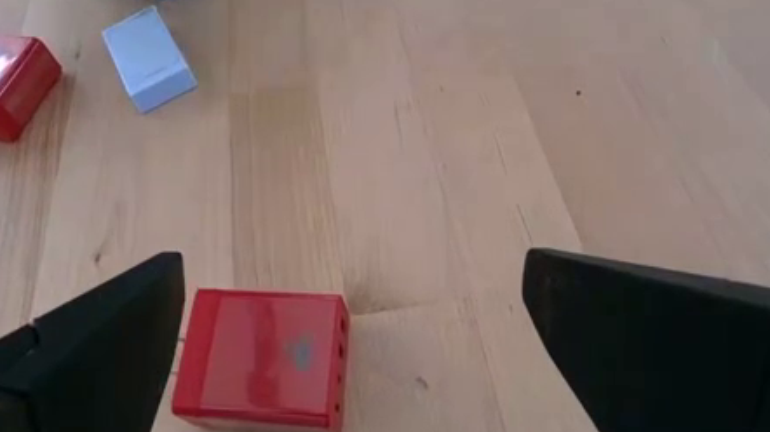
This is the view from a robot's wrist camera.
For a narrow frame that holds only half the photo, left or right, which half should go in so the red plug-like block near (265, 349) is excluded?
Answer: Right
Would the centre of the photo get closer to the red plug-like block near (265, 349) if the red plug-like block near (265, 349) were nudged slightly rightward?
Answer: Yes
